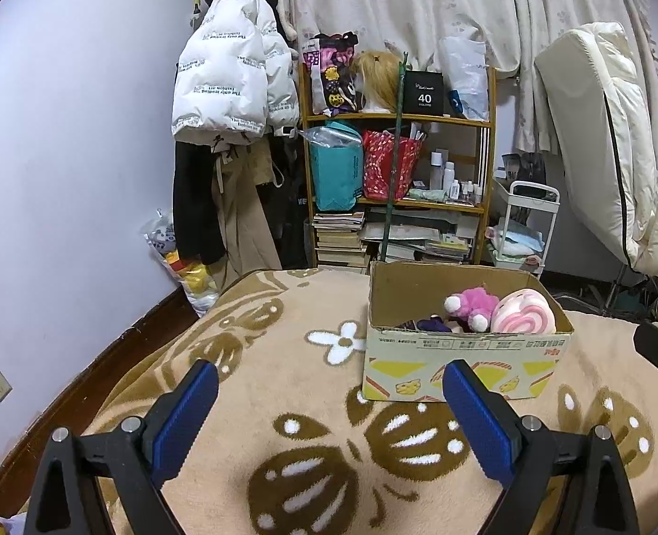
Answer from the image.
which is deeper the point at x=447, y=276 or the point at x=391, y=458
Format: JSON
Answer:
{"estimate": "point at x=447, y=276"}
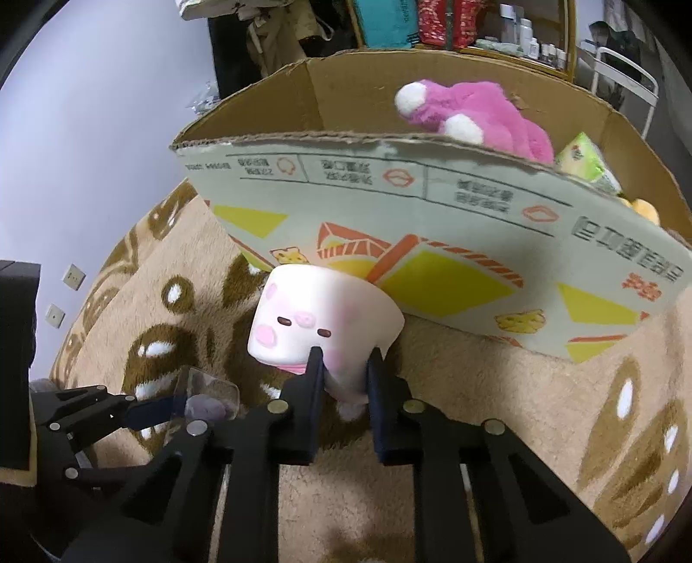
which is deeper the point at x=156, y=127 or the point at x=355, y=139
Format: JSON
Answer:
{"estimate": "point at x=156, y=127"}
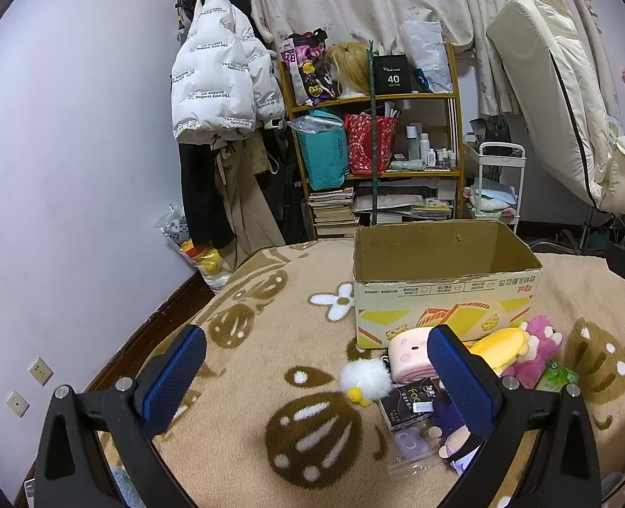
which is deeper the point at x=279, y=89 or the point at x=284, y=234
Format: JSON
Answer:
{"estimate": "point at x=284, y=234"}
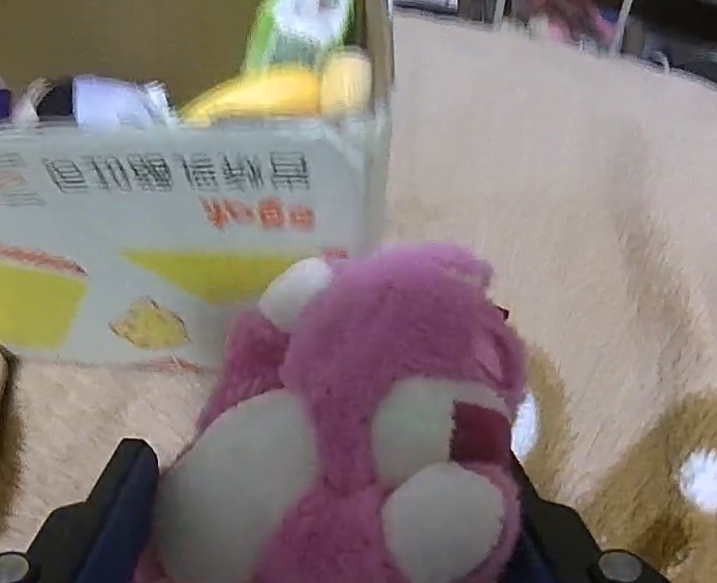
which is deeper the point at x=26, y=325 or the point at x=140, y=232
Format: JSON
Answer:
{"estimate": "point at x=26, y=325"}
